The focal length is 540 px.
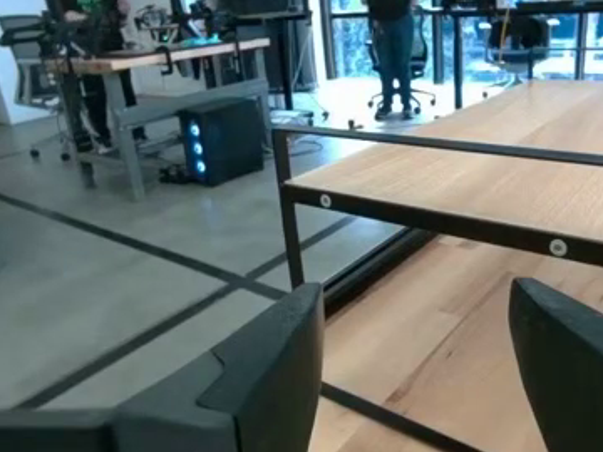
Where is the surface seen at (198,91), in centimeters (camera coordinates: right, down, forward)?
(-68.5, -91.3, 374.1)

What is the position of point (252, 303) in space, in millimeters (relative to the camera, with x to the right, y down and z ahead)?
(-192, 313, 2239)

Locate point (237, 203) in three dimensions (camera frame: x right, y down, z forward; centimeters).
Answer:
(-38.8, -14.1, 342.3)

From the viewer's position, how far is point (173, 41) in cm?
359.7

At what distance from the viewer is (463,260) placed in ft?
1.713

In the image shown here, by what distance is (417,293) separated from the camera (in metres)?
0.476

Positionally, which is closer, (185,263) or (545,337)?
(545,337)

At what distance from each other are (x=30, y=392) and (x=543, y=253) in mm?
1986

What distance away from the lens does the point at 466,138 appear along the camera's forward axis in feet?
1.209

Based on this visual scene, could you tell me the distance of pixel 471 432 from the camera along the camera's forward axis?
321mm

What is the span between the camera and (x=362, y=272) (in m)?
0.501

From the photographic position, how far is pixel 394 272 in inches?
20.40

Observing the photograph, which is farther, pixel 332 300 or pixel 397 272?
pixel 397 272

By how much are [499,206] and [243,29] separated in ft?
13.057

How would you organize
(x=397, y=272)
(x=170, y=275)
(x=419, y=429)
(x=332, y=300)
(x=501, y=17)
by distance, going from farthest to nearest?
(x=501, y=17) > (x=170, y=275) > (x=397, y=272) > (x=332, y=300) > (x=419, y=429)

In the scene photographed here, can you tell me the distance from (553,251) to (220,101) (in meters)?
3.527

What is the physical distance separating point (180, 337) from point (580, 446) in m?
2.094

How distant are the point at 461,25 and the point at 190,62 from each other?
2340 millimetres

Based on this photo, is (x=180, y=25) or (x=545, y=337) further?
(x=180, y=25)

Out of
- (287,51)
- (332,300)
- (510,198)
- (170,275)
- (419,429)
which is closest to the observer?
(510,198)

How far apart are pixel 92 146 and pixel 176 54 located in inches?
36.52

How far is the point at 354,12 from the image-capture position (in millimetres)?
5170

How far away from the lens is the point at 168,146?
3824 millimetres
